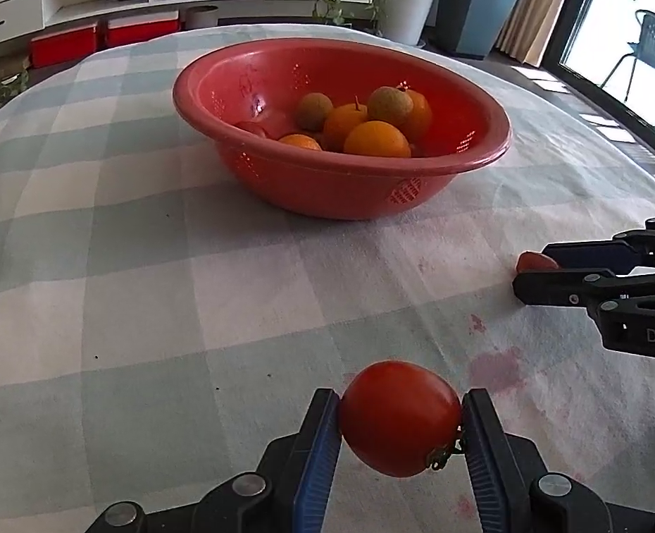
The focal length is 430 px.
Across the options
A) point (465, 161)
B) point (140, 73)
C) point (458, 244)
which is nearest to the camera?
point (465, 161)

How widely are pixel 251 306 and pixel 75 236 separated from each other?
109 mm

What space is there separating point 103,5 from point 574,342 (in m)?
2.12

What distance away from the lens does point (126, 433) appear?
0.457 feet

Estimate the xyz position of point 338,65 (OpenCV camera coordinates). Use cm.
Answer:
(0.4, -15.2, 30.6)

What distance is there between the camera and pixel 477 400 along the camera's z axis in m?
0.10

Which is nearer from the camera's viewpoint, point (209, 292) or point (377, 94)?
point (209, 292)

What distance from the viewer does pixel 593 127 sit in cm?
171.6

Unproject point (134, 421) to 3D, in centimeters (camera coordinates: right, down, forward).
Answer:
(-7.4, 5.5, 14.3)

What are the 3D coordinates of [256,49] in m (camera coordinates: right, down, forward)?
(-0.055, -0.151, 0.278)

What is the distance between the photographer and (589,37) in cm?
209.2

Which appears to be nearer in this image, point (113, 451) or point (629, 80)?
point (113, 451)

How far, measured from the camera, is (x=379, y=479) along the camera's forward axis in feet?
0.46

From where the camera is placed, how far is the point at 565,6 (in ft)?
6.70

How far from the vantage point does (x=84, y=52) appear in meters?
1.61

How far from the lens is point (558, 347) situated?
18.9cm

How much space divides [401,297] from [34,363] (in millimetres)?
171

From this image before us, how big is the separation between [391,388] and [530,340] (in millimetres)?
117

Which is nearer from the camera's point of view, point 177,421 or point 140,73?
point 177,421

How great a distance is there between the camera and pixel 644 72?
6.027ft

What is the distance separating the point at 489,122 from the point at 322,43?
0.15 m

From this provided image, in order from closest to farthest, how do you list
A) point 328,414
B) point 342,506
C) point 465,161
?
point 328,414, point 342,506, point 465,161

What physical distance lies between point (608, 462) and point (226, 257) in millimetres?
200
